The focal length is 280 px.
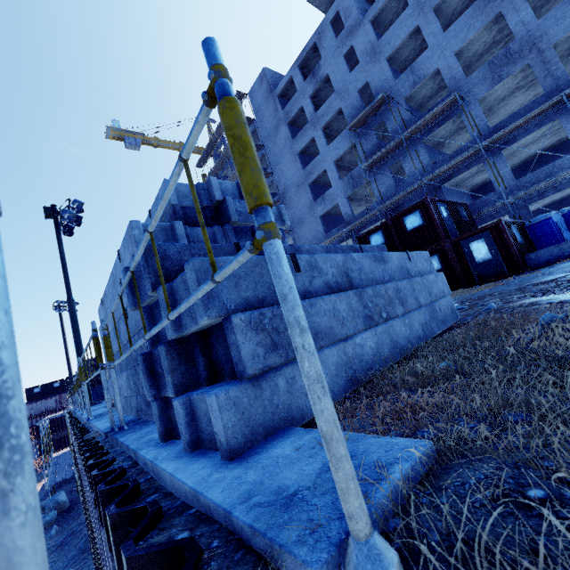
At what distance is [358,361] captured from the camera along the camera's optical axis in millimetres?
2334

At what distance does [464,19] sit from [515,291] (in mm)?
23740

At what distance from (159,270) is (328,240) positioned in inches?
1101

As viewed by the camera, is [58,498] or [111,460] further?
[58,498]

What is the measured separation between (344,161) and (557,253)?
22874 millimetres

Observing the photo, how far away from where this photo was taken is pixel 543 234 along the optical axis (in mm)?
14164

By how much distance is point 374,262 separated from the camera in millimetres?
3184

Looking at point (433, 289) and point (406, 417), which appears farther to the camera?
point (433, 289)

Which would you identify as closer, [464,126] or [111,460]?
[111,460]

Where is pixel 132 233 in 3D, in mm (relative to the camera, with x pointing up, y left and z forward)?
(569, 1698, 3168)

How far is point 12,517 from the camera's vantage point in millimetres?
236

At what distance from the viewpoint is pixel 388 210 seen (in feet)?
82.8

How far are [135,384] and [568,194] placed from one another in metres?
30.5

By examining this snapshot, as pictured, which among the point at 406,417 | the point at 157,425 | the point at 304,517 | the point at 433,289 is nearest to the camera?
the point at 304,517

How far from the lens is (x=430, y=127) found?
21.8 metres

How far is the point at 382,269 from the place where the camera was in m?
3.26

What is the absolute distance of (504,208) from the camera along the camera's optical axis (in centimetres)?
1905

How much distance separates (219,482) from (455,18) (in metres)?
33.7

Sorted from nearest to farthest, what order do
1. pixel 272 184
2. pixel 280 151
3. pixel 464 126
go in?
1. pixel 464 126
2. pixel 280 151
3. pixel 272 184

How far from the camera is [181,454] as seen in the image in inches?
69.9

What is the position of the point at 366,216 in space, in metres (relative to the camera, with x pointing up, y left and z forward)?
(5.98, -7.15, 25.02)

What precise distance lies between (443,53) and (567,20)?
6634 mm

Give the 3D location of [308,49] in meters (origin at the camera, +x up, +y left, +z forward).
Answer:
(24.53, -2.46, 29.67)
